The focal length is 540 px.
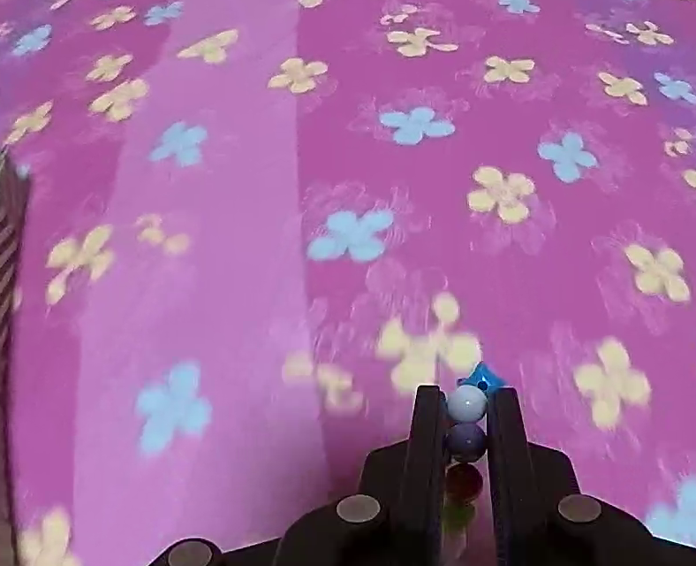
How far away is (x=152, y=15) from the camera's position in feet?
1.398

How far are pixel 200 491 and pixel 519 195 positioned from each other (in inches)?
8.76

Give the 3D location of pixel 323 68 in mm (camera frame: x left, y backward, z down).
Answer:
(21, -362, -149)

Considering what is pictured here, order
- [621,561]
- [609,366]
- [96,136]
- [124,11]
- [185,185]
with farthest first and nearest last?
[124,11] → [96,136] → [185,185] → [609,366] → [621,561]

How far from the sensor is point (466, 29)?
39.3 centimetres

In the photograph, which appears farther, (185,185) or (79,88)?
(79,88)

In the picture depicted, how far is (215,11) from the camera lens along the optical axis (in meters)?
0.419

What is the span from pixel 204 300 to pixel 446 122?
0.183 meters

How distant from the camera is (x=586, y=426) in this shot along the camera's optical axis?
0.215 meters

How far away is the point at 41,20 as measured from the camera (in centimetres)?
45.0

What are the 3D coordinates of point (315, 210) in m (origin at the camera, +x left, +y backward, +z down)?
(0.018, -0.288, -0.038)

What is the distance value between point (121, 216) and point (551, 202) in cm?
24.5

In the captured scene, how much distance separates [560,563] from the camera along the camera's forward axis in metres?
0.064

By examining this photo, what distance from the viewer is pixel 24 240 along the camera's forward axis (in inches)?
11.31

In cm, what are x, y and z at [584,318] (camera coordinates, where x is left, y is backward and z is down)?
(-11.3, -24.5, 1.8)

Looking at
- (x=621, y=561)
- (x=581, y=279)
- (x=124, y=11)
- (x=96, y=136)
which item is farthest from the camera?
(x=124, y=11)

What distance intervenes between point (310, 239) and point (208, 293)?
0.059 m

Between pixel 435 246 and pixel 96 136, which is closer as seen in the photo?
pixel 435 246

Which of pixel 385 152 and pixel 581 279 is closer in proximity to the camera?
pixel 581 279

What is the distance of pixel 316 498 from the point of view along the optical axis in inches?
8.11

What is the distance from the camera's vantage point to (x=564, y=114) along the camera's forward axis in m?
0.331

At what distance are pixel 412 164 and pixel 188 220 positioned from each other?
130 mm

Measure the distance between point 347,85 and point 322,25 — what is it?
85 mm
